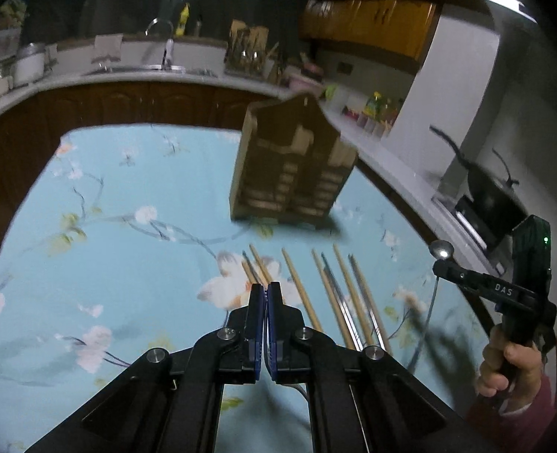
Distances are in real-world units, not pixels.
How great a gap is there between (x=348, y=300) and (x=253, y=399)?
0.549 feet

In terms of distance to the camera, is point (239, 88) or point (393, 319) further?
point (239, 88)

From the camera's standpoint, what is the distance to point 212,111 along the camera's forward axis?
1114mm

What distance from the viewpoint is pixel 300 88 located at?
145.6 cm

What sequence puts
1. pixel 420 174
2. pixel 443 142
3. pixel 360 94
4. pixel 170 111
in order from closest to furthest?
pixel 443 142 < pixel 420 174 < pixel 170 111 < pixel 360 94

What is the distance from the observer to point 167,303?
189 millimetres

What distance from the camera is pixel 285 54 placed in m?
1.301

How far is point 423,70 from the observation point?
26.59 inches

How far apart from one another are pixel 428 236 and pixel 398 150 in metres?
0.550

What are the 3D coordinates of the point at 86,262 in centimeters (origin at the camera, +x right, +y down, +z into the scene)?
(-20.3, 3.7, 17.8)

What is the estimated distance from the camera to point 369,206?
1.613 feet

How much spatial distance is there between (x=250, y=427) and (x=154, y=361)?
5.43 inches

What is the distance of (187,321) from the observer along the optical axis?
0.606 ft

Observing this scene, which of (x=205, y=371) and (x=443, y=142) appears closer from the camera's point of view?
(x=205, y=371)

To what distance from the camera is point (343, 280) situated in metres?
0.293

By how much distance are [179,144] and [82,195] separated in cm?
23.8

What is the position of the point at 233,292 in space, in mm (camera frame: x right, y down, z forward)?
(-46, 68, 227)

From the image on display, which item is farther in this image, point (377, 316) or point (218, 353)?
point (377, 316)

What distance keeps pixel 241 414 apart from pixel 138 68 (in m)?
1.671

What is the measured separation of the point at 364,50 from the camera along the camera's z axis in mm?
1006

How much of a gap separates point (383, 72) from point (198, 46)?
1.255 metres

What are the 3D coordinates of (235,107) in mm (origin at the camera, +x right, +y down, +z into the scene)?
(-228, -668, 1147)

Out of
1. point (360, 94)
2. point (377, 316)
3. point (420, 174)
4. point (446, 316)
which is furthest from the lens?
point (360, 94)
